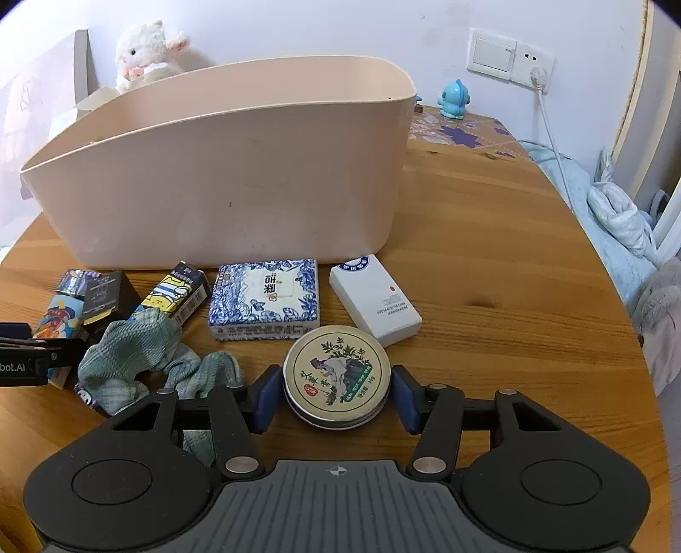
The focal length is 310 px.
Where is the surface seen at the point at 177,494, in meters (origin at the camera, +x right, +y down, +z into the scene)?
(-0.029, 0.035, 0.044)

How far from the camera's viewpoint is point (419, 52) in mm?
414

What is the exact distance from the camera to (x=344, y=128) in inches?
5.13

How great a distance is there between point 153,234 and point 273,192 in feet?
0.285

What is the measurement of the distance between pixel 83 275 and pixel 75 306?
3.2cm

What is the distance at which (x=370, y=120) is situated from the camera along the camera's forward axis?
0.422ft

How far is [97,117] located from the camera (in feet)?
0.709

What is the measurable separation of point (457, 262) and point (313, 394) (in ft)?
0.511

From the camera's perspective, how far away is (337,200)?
165 millimetres

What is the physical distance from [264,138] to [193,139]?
0.114 ft

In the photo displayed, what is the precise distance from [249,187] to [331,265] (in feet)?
0.280

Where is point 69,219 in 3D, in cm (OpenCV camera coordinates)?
(-19.0, -5.7, 16.1)

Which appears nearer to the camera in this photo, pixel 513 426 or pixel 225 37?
pixel 513 426

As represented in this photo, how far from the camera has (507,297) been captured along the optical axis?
20.4 cm

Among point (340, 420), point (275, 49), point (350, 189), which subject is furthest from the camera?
point (275, 49)

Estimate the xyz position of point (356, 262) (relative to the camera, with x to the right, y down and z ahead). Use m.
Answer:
(0.012, -0.024, 0.203)

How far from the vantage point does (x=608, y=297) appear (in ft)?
0.669

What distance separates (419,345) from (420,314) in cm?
2.2

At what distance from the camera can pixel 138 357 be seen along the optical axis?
0.130 m

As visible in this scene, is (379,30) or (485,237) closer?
(485,237)

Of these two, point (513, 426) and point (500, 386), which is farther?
point (500, 386)

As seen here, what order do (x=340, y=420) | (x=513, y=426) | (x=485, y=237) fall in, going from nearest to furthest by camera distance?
(x=513, y=426) → (x=340, y=420) → (x=485, y=237)

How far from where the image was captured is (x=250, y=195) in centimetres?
15.7
